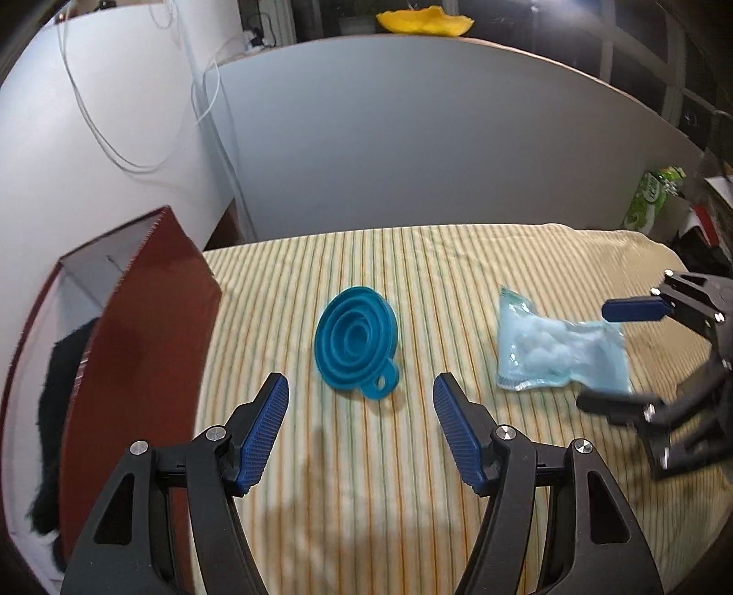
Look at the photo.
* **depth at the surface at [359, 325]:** 7 in
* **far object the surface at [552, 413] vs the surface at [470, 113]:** The surface at [470, 113]
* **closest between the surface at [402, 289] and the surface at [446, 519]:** The surface at [446, 519]
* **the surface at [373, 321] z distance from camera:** 6 in
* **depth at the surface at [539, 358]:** 6 in
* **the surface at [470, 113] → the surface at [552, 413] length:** 21 in
